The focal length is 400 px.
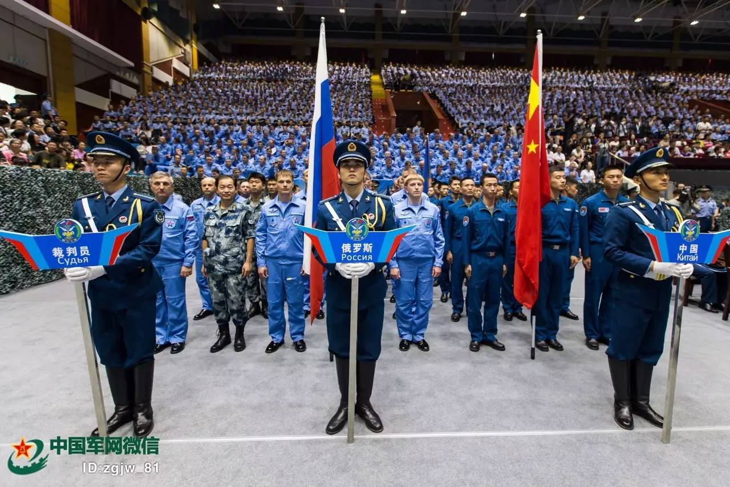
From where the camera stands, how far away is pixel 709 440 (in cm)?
245

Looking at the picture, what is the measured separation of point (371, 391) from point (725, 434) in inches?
87.8

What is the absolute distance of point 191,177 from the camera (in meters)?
11.5

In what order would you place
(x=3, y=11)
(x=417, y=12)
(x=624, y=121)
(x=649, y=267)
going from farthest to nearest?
(x=417, y=12), (x=624, y=121), (x=3, y=11), (x=649, y=267)

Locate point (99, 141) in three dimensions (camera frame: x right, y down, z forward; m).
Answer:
(-1.50, -0.58, 2.27)

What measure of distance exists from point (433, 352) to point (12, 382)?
349 cm

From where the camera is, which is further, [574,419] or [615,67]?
[615,67]

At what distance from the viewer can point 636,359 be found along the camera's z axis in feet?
8.74

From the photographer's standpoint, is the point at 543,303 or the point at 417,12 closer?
the point at 543,303

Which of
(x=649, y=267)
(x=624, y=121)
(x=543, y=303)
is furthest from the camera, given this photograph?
(x=624, y=121)

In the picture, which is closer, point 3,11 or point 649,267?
point 649,267

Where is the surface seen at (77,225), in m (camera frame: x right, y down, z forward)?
(-1.42, -0.09, 1.98)

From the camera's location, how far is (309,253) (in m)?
3.39

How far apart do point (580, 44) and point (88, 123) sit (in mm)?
33519

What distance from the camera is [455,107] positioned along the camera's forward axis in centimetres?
1922

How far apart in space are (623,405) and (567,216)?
6.09 ft

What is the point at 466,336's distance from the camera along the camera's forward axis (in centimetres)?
429

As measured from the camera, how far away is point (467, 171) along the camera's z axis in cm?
1195

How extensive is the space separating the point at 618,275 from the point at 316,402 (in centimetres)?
222

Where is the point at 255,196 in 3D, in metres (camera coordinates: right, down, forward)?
(-1.26, -0.55, 4.64)

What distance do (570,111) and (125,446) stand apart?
22.0 meters

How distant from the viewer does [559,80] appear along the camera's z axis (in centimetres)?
2459

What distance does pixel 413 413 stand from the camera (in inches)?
108
